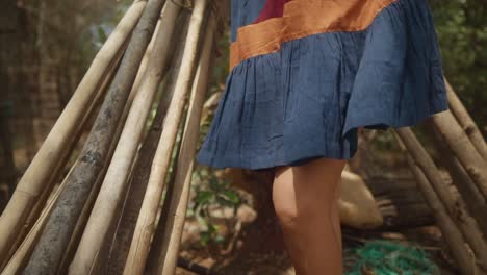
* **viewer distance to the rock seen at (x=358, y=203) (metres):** 1.35
